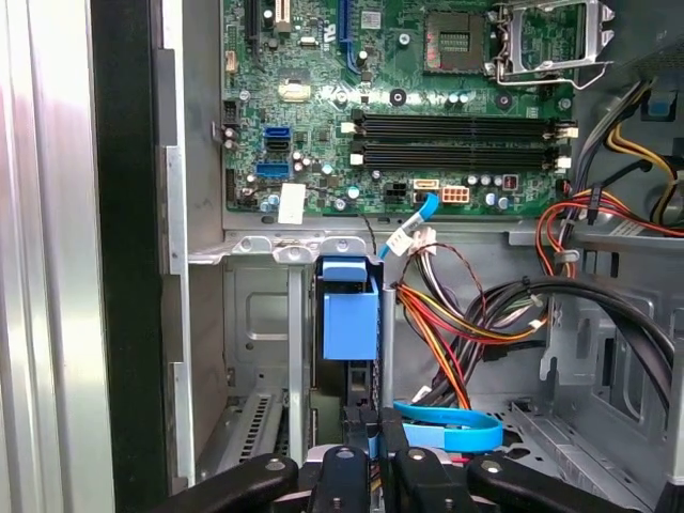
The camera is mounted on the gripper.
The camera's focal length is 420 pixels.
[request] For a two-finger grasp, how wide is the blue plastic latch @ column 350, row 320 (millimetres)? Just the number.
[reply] 21
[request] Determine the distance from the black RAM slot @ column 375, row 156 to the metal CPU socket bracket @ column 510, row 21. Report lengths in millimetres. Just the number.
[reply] 127
